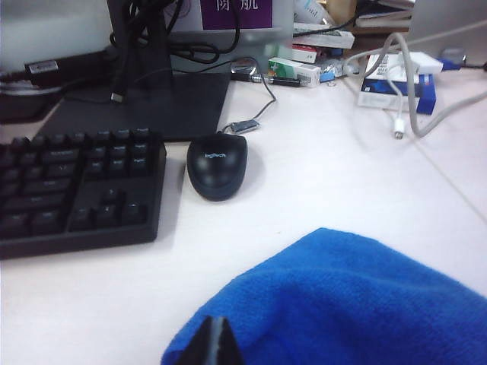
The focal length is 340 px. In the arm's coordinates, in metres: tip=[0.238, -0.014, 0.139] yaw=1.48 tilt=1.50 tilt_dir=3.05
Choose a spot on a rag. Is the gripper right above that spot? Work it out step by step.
Rag: pixel (343, 304)
Spot straight below the gripper: below the picture
Gap right in the picture ≈ 0.050 m
Gap up in the picture ≈ 0.050 m
Picture right, in the arm's axes = (cos(yaw), sin(yaw)) = (cos(1.48), sin(1.48)) = (0.091, 0.996)
Picture up, in the arm's axes = (-sin(yaw), cos(yaw)) = (-0.996, 0.091)
Move = gap right × picture right + gap up × picture up = 0.050 × (0.091, 0.996) + 0.050 × (-0.996, 0.091) = (-0.045, 0.054) m
Target = tip + move = (0.238, -0.014) + (-0.045, 0.054) = (0.193, 0.040) m
Length of the move = √((-0.045)² + 0.054²) = 0.070 m
Lined up (within 0.02 m)? 0.070 ≥ 0.02, so no
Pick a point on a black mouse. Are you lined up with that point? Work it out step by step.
Black mouse: pixel (217, 166)
Spot straight below the gripper: below the picture
Gap right in the picture ≈ -0.028 m
Gap up in the picture ≈ 0.221 m
Picture right, in the arm's axes = (cos(yaw), sin(yaw)) = (cos(1.48), sin(1.48)) = (0.091, 0.996)
Picture up, in the arm's axes = (-sin(yaw), cos(yaw)) = (-0.996, 0.091)
Move = gap right × picture right + gap up × picture up = -0.028 × (0.091, 0.996) + 0.221 × (-0.996, 0.091) = (-0.223, -0.008) m
Target = tip + move = (0.238, -0.014) + (-0.223, -0.008) = (0.015, -0.022) m
Length of the move = √((-0.223)² + (-0.008)²) = 0.223 m
Lined up (within 0.02 m)? 0.223 ≥ 0.02, so no
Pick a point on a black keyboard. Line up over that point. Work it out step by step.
Black keyboard: pixel (75, 186)
Spot straight below the gripper: below the picture
Gap right in the picture ≈ -0.151 m
Gap up in the picture ≈ 0.195 m
Picture right, in the arm's axes = (cos(yaw), sin(yaw)) = (cos(1.48), sin(1.48)) = (0.091, 0.996)
Picture up, in the arm's axes = (-sin(yaw), cos(yaw)) = (-0.996, 0.091)
Move = gap right × picture right + gap up × picture up = -0.151 × (0.091, 0.996) + 0.195 × (-0.996, 0.091) = (-0.208, -0.133) m
Target = tip + move = (0.238, -0.014) + (-0.208, -0.133) = (0.030, -0.147) m
Length of the move = √((-0.208)² + (-0.133)²) = 0.247 m
Lined up to begin with (within 0.02 m)? 0.247 ≥ 0.02, so no
